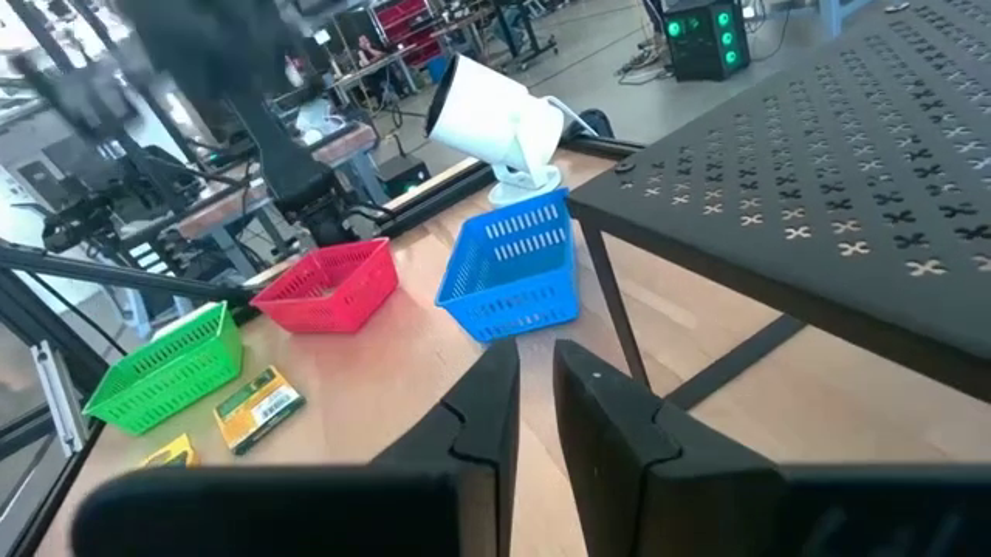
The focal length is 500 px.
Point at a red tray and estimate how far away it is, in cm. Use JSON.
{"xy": [325, 310], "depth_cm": 52.3}
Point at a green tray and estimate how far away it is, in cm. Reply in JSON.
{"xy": [188, 362], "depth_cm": 53.8}
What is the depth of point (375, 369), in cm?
46.7
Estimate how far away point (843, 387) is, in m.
0.264
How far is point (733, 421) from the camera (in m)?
0.274
